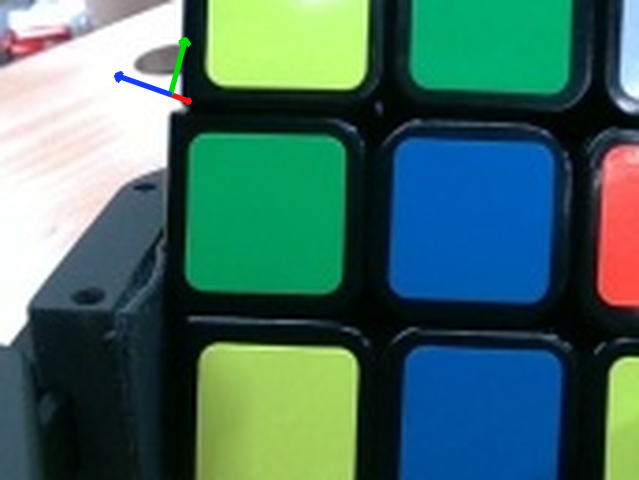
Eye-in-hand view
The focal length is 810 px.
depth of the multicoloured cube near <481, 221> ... 82 mm
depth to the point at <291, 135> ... 83 mm
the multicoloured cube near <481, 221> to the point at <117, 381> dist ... 38 mm
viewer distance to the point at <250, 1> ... 82 mm
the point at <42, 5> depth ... 2330 mm
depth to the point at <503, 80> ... 80 mm
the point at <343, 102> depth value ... 82 mm
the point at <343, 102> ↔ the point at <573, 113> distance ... 24 mm
